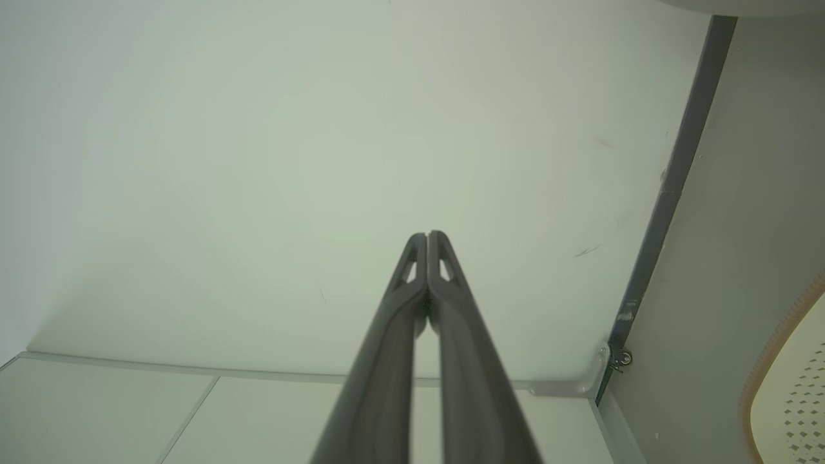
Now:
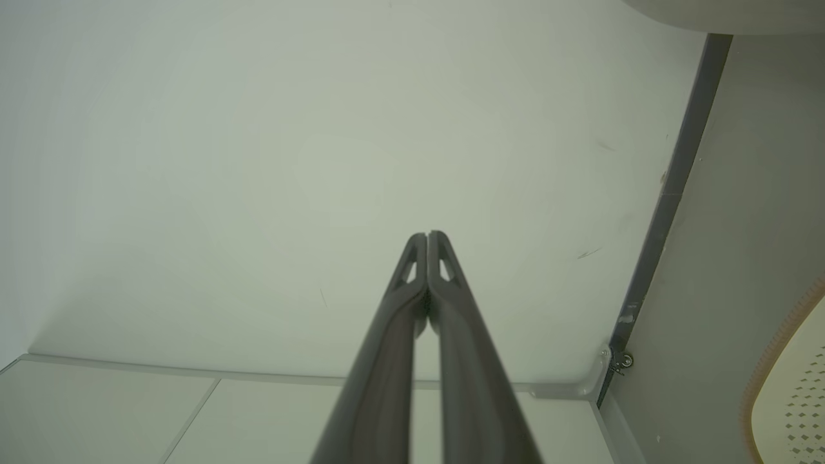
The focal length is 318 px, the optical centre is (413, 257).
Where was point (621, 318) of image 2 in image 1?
[620, 316]
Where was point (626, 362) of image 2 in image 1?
[625, 360]
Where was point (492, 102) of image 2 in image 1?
[491, 99]
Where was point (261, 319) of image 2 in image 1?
[259, 317]
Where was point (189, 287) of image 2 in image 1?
[187, 285]
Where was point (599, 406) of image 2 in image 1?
[598, 403]
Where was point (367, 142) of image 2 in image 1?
[365, 139]
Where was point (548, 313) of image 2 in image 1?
[547, 311]
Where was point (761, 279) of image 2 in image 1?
[760, 276]
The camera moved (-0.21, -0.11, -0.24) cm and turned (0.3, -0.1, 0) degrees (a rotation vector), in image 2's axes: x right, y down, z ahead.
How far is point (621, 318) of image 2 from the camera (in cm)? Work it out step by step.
Match in image 1: (620, 316)
Lens distortion: small
With the camera's turn undone = (620, 316) rotated by (-0.3, 0.1, 0) degrees = (621, 318)
Parallax in x = 621 - 621 = 0 px, too small to triangulate
Depth ≈ 90.3 cm
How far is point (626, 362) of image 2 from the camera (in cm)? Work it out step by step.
Match in image 1: (625, 360)
Lens distortion: small
With the camera's turn undone = (625, 360) rotated by (-0.3, 0.1, 0) degrees = (626, 362)
Parallax in x = 626 - 626 = 0 px, too small to triangulate
Depth ≈ 92.1 cm
